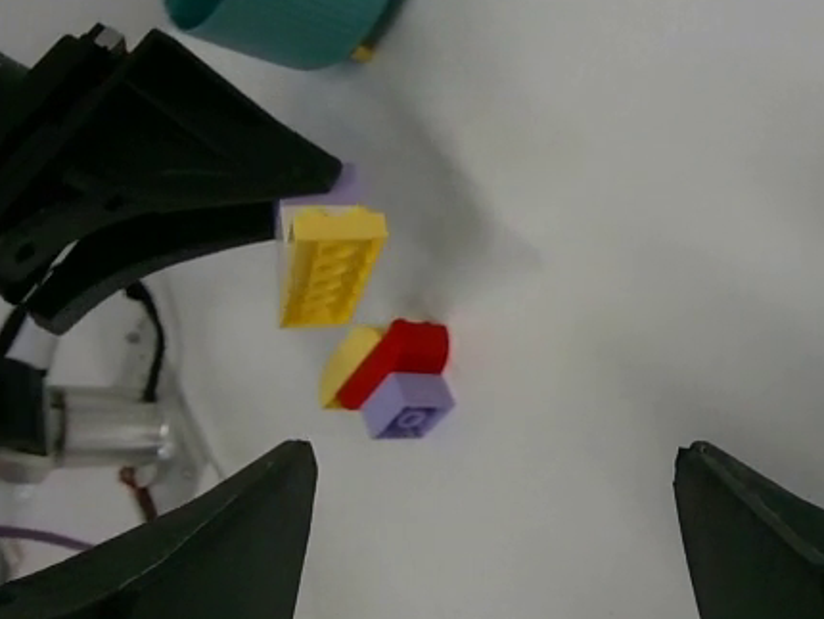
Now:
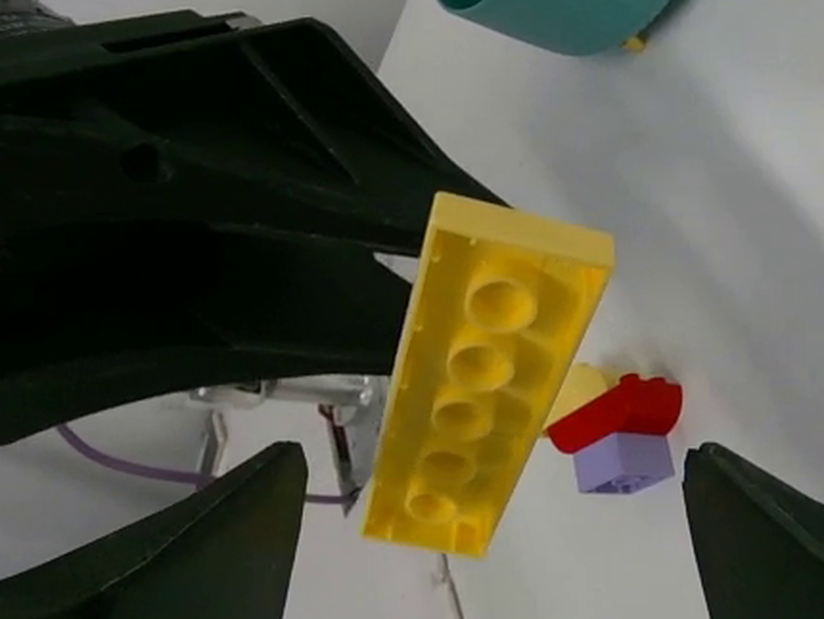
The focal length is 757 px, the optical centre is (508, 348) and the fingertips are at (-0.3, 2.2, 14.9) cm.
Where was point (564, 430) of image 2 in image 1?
[348, 389]
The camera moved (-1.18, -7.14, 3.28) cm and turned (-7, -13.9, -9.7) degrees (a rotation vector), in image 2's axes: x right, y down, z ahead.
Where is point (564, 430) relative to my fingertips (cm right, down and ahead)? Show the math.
Same point in image 1: (348, 389)
Lens distortion: small
Corrected for the turn = (348, 389) rotated by (7, 13.9, 9.7) degrees = (536, 285)
Parallax in y = 285 - 430 = -145 px
Pixels from centre = 285 - 348 = -63 px
Depth = (focal length · move down - pixels from centre · move ahead) / parallax = (757 · (-7.14) - (-63) · 3.28) / (-145) = (-5404.98 - (-206.64)) / (-145) = -5198.34 / (-145) = 35.9 cm
Right of the camera = (x - centre x) · depth / focal length = (564 - 508) · 35.9 / 757 = 2.7 cm
Down from the camera = (y - centre y) · depth / focal length = (430 - 348) · 35.9 / 757 = 3.9 cm
Offset = (right, down, depth) - fingertips = (2.7, 3.9, 35.9) - (-0.3, 2.2, 14.9) = (3.0, 1.7, 21.0) cm
Between the fingers? no
